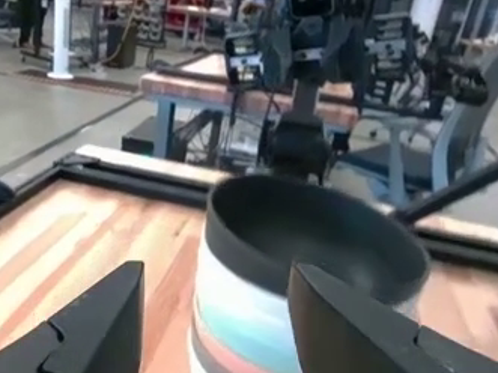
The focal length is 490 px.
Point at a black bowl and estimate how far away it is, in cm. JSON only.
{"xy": [283, 221], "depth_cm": 38.5}
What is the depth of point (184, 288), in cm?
56.8
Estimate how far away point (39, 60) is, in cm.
576.3
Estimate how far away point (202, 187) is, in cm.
81.2
